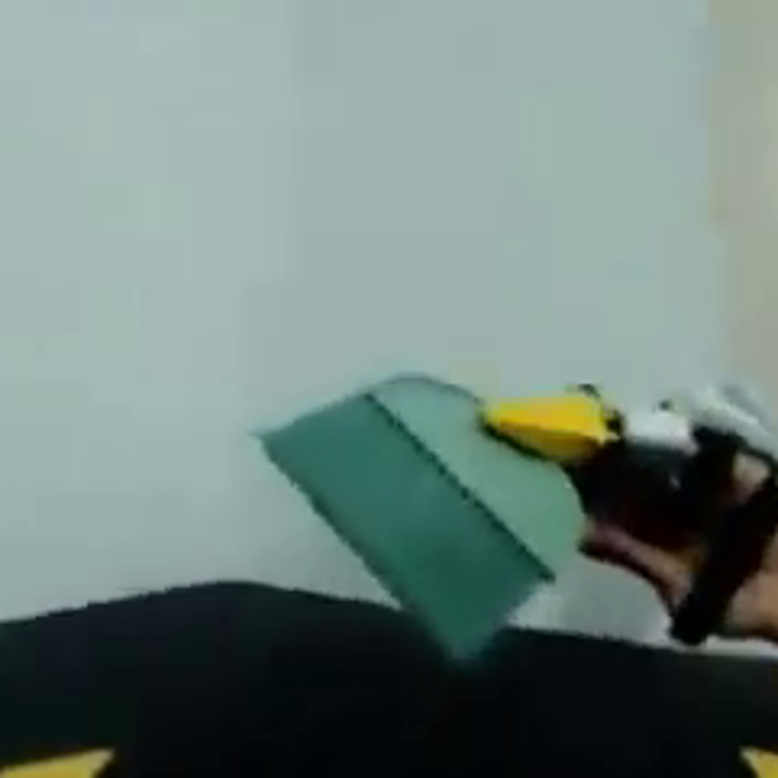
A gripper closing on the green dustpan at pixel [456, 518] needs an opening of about 4 inches.
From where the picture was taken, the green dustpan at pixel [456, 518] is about 10 inches away.
